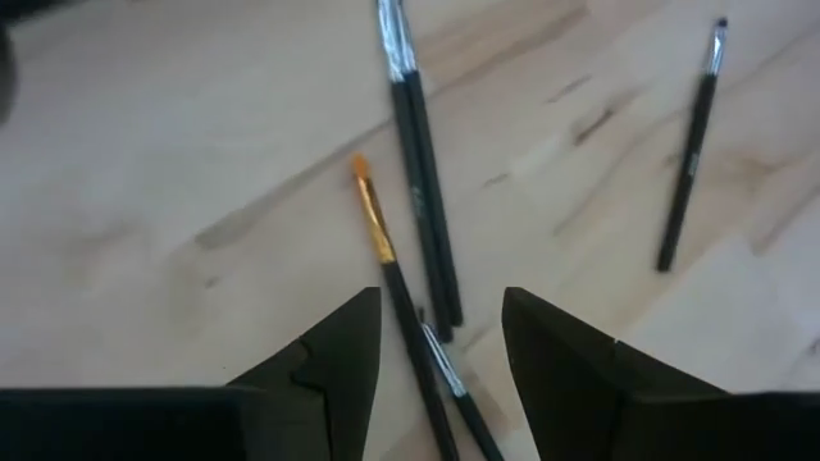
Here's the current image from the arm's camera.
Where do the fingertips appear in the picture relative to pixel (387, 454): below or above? above
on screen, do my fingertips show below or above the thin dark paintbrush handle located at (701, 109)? below
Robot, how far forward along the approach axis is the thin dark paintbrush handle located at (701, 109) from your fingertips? about 0.118 metres
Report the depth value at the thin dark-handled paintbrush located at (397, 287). about 0.158 metres
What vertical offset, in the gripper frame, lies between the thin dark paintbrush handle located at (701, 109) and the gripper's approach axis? up 0.044 metres
